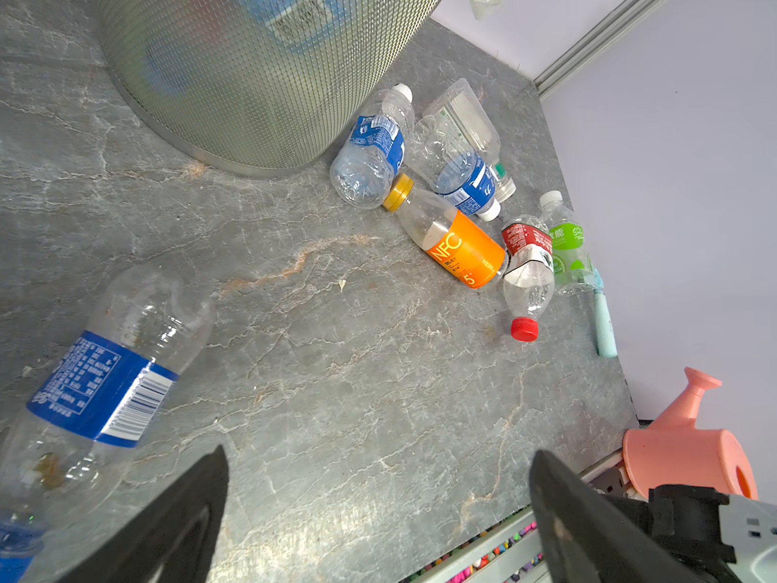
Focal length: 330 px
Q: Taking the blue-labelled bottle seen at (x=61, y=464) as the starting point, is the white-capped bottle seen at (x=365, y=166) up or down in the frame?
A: up
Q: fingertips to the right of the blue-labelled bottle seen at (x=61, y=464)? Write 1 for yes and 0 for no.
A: 1
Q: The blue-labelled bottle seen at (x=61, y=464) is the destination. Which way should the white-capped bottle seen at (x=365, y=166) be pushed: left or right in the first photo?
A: left
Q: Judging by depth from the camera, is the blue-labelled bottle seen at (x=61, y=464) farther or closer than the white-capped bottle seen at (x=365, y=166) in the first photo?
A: closer
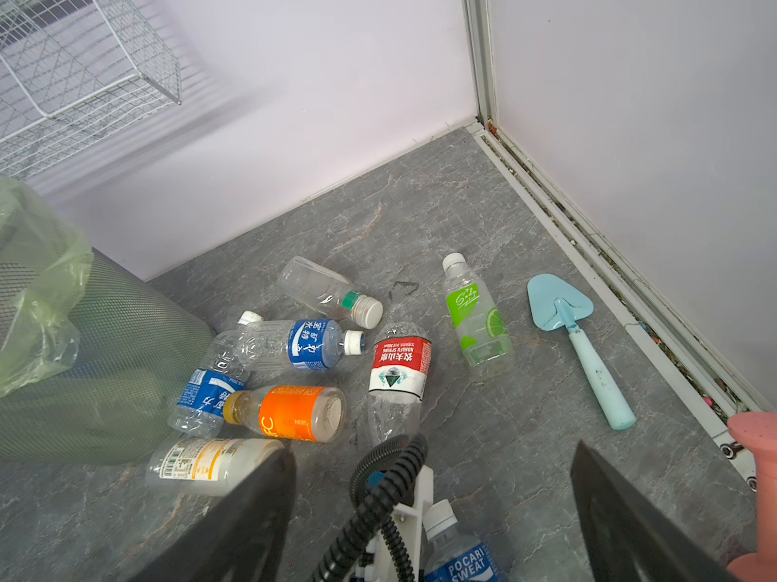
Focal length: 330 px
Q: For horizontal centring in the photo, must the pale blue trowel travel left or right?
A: left
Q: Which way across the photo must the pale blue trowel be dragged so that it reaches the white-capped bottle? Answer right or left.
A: left
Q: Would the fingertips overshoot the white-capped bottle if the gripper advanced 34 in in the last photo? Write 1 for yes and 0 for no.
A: 1
